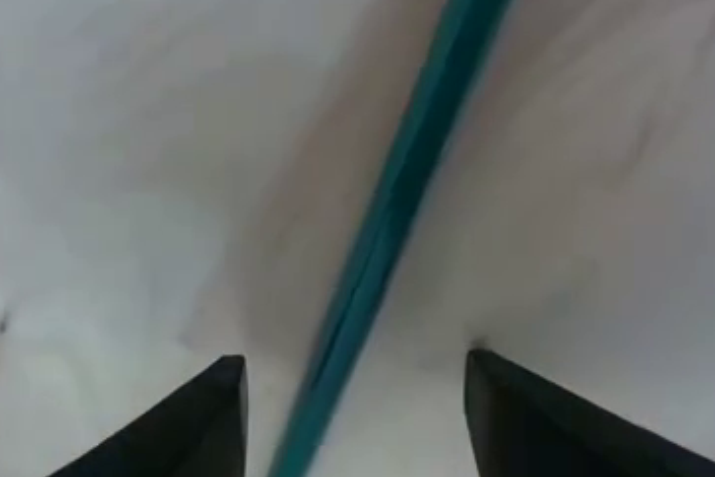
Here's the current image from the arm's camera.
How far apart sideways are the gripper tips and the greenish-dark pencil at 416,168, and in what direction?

Right 8 mm

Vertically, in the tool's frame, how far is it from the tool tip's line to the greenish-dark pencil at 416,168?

Up 37 mm

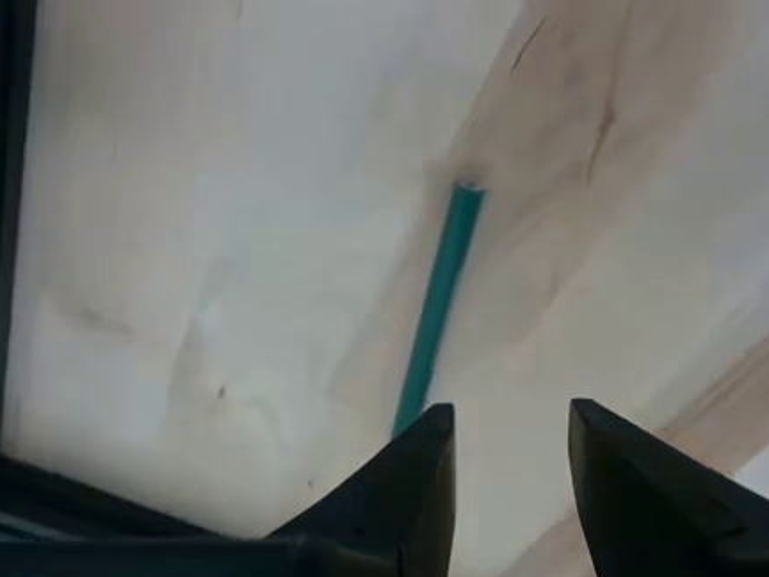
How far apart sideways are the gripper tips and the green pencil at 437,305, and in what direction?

Left 16 mm

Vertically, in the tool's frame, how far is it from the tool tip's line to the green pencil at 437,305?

Up 6 mm

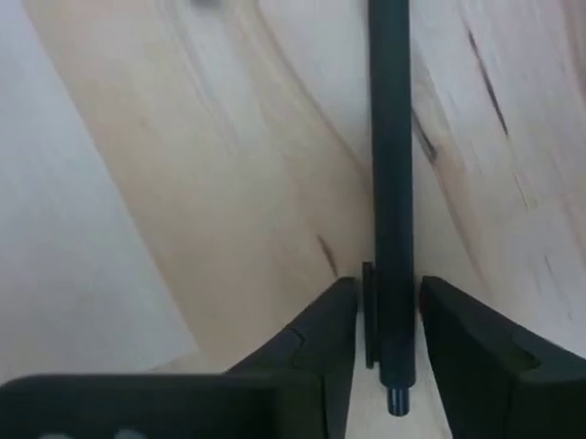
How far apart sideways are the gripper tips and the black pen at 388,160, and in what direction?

Left 2 mm

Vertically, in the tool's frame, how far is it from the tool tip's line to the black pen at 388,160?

Up 38 mm

